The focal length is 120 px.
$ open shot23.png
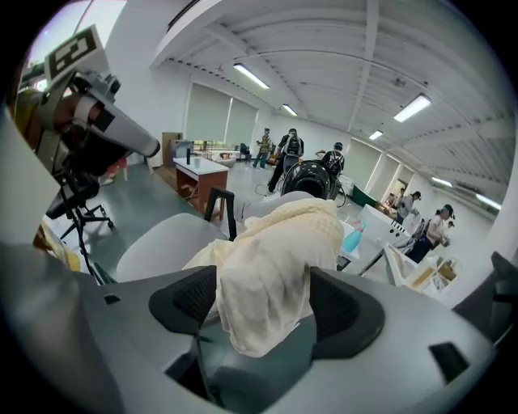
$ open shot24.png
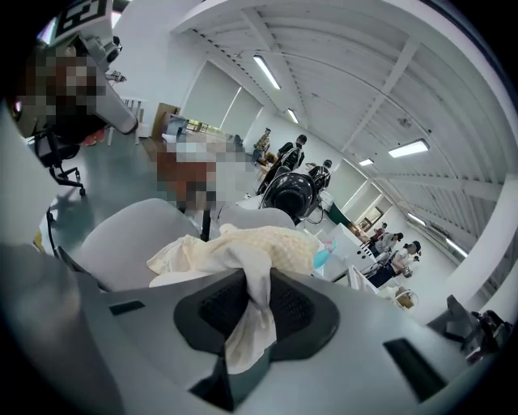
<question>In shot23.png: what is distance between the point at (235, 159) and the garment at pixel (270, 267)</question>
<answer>About 14.5 feet.</answer>
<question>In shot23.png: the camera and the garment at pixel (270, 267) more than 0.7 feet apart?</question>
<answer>nope</answer>
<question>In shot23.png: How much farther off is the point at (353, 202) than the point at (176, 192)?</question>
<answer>Looks like 9.2 feet.</answer>
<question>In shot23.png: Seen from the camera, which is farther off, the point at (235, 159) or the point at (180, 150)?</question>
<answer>Farther: the point at (235, 159)</answer>
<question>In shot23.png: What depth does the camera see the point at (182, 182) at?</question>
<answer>Depth: 4.7 feet.</answer>
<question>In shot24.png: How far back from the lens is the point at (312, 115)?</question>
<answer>Its depth is about 11.1 feet.</answer>
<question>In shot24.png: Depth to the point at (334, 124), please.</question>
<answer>I'd say 9.8 feet.</answer>
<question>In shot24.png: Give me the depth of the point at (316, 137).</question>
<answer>About 14.6 feet.</answer>
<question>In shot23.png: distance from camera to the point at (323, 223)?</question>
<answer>About 0.4 feet.</answer>
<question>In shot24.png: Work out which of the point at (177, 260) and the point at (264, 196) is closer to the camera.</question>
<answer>The point at (177, 260) is nearer.</answer>
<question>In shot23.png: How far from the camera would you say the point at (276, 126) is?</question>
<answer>Maybe 15.6 feet.</answer>
